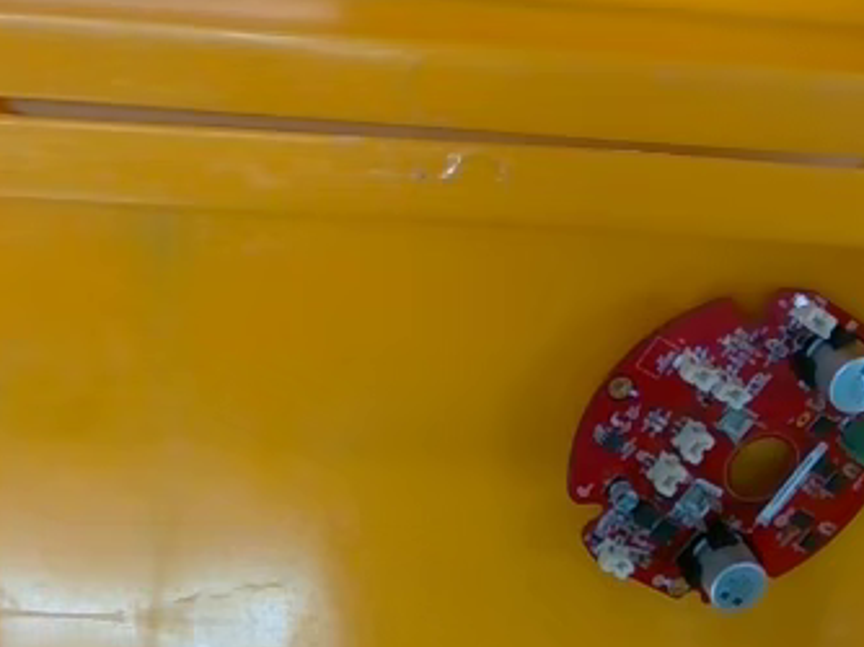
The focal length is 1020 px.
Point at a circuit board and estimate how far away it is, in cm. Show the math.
Position in the image: (676, 438)
Edges: (606, 570), (857, 319)
Size in the image = √((857 - 606)² + (570 - 319)²) = 355 px
Actual size ≈ 9.1 cm
Depth = focal length × actual size / size in the image = 1020 × 9.1 / 355 = 26.1 cm
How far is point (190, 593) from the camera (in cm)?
28.6
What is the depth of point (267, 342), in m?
0.260
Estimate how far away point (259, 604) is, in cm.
28.8
